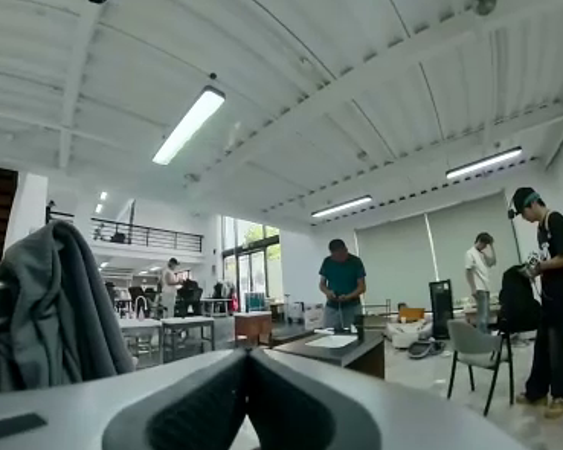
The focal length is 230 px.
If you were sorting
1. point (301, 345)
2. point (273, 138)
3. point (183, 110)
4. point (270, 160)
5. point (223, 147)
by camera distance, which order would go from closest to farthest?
point (301, 345) < point (183, 110) < point (273, 138) < point (223, 147) < point (270, 160)

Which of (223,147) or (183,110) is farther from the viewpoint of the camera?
(223,147)

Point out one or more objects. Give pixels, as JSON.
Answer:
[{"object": "standing person", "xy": [551, 290]}, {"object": "cloth", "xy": [60, 305]}, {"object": "chair", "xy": [476, 357]}]

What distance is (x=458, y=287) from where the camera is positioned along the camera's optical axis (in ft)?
15.237

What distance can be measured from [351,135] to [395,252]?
365.7 centimetres

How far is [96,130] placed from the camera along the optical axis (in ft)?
6.960

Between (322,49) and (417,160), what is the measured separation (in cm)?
252.3

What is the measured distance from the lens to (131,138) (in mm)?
2407

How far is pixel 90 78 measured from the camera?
150.3 centimetres

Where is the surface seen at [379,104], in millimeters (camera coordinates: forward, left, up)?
(2456, -1131, 1365)

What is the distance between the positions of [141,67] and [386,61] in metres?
2.122

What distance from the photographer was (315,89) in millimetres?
2185

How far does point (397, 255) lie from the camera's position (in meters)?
5.478

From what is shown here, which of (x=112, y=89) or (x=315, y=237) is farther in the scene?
(x=315, y=237)

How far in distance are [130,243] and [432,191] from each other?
7661mm

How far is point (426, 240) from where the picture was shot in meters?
5.185

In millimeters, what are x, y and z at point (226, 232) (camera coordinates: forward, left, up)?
(6568, 1583, -216)

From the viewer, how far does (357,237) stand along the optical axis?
602.8 centimetres
